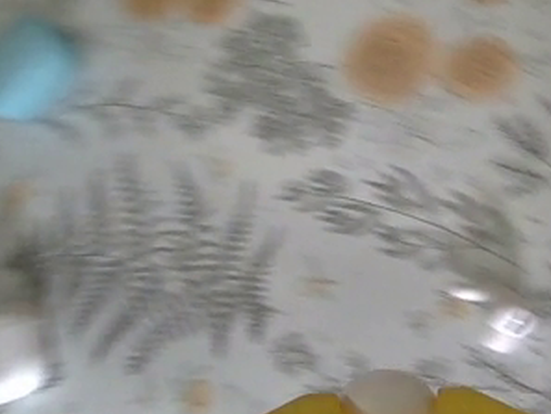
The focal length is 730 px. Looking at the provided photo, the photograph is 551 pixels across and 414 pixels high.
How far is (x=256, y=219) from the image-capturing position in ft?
1.081

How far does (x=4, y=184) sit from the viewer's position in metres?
0.408

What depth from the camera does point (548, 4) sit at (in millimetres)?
284

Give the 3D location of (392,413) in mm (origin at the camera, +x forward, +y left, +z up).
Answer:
(89, -14, -25)

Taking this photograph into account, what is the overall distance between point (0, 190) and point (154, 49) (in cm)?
11.4

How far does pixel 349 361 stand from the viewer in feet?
0.969

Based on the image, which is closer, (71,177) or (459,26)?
(459,26)

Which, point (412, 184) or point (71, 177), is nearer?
point (412, 184)

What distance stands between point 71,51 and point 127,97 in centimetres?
4.6

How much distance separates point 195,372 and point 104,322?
57 mm

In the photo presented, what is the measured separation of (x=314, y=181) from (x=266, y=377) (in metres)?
0.085

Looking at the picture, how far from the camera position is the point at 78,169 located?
385mm

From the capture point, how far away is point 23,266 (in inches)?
15.31

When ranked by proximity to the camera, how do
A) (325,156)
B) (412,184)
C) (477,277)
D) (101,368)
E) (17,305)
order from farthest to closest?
(17,305) → (101,368) → (325,156) → (412,184) → (477,277)

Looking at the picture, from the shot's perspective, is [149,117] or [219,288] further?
[149,117]

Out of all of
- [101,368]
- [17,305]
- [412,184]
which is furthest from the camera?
[17,305]

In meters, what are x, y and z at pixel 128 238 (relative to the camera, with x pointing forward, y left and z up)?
(0.361, 0.069, -0.014)

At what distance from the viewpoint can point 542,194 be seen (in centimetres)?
27.1

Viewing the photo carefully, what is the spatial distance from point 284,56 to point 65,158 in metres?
0.131

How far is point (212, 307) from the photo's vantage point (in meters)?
0.330

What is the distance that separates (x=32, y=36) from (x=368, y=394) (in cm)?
34.3

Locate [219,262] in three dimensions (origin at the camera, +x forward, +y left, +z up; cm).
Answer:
(33.4, 2.4, -2.4)

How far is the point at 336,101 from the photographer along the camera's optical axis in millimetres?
322
